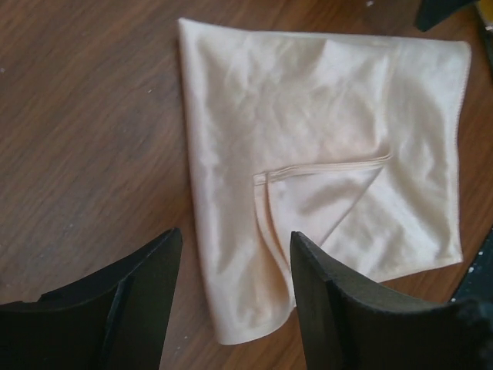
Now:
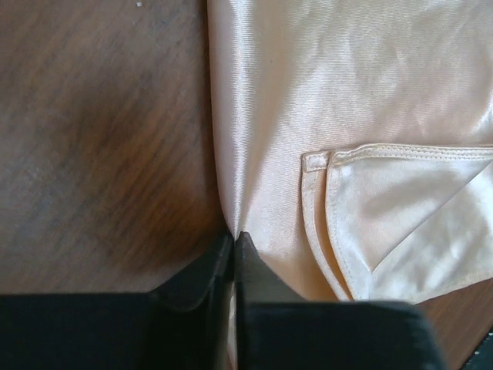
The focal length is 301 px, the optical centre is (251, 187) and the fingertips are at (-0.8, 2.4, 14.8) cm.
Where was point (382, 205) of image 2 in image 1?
[311, 206]
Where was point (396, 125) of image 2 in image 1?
[313, 153]
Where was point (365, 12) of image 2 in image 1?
[279, 93]
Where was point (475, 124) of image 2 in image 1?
[370, 150]
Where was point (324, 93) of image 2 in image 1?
[262, 138]
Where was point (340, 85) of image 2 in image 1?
[271, 133]
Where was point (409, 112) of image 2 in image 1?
[321, 145]
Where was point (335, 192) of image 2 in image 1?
[275, 198]
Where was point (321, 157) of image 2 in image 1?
[263, 176]
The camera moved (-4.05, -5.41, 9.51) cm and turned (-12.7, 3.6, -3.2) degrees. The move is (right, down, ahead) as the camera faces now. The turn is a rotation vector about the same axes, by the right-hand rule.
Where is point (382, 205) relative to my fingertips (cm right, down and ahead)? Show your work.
Same point in image 1: (311, 206)
Lens distortion: small
Corrected for the turn = (311, 206) rotated by (12.7, -3.6, 3.2) degrees = (293, 142)
Shift in x = 293 - 382 = -89 px
Pixels from centre = 293 - 251 = 42 px
Depth = (focal length · move right - pixels from centre · move ahead) / shift = (301 · (-4.05) - 42 · 9.51) / (-89) = (-1219.05 - 399.42) / (-89) = -1618.47 / (-89) = 18.2 cm
Right of the camera = (x - centre x) · depth / focal length = (382 - 251) · 18.2 / 301 = 7.9 cm
Down from the camera = (y - centre y) · depth / focal length = (205 - 187) · 18.2 / 301 = 1.1 cm
From the fingertips = (right, down, depth) - fingertips = (7.9, 1.1, 18.2) - (-0.8, 2.4, 14.8) = (8.7, -1.3, 3.4) cm
Between the fingers? no
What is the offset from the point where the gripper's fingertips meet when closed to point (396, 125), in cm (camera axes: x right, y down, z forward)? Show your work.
Same point in image 1: (313, 153)
Lens distortion: small
Corrected for the turn = (313, 153) rotated by (12.7, -3.6, 3.2) degrees = (300, 87)
Shift in x = 300 - 396 = -96 px
Pixels from centre = 300 - 251 = 49 px
Depth = (focal length · move right - pixels from centre · move ahead) / shift = (301 · (-4.05) - 49 · 9.51) / (-96) = (-1219.05 - 465.99) / (-96) = -1685.04 / (-96) = 17.6 cm
Right of the camera = (x - centre x) · depth / focal length = (396 - 251) · 17.6 / 301 = 8.5 cm
Down from the camera = (y - centre y) · depth / focal length = (125 - 187) · 17.6 / 301 = -3.6 cm
From the fingertips = (right, down, depth) - fingertips = (8.5, -3.6, 17.6) - (-0.8, 2.4, 14.8) = (9.3, -6.0, 2.8) cm
Between the fingers? no
